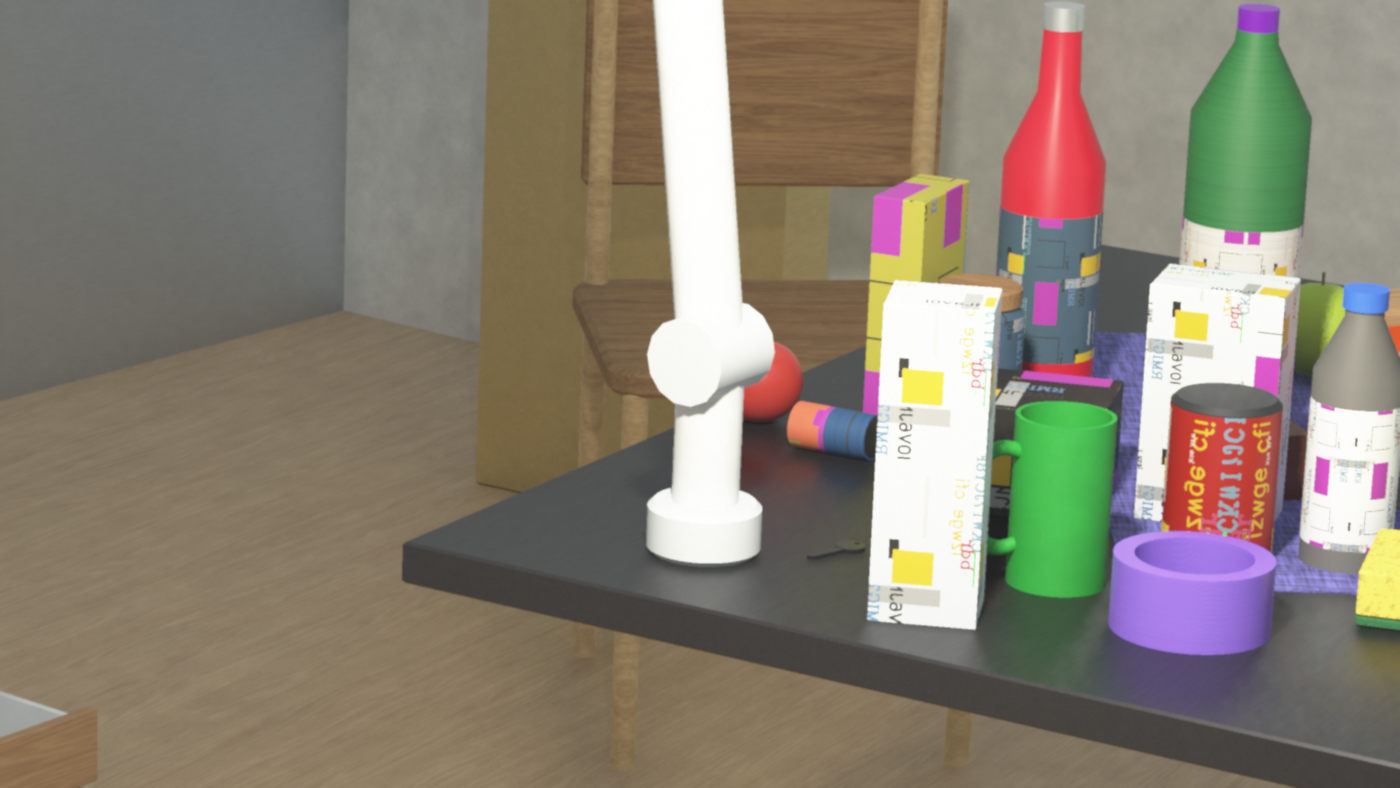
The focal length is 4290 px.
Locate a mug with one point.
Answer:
(1058, 498)

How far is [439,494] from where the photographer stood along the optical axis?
5.75 m

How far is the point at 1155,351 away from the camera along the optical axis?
9.503 feet

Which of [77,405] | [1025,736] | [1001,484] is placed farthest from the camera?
[77,405]

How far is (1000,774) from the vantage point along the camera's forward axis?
15.761 ft

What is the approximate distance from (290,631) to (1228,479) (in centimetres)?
252.9

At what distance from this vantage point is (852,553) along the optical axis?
283.2cm

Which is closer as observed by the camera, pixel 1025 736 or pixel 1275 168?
pixel 1275 168

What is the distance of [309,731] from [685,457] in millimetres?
2130

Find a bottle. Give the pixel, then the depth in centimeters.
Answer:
(1352, 437), 280.6 centimeters

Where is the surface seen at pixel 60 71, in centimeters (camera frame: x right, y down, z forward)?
(-90.4, -45.6, 606.6)

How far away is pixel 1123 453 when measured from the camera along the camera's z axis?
308.4 centimetres

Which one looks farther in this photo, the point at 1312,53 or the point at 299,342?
the point at 299,342

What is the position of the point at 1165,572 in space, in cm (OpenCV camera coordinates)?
(28.9, 11.1, 266.3)

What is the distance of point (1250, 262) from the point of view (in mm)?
3096

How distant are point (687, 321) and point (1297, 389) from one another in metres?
0.69

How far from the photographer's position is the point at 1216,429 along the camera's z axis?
279.8 centimetres

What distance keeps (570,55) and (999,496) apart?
8.946 ft

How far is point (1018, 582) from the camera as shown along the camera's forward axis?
2.77 meters
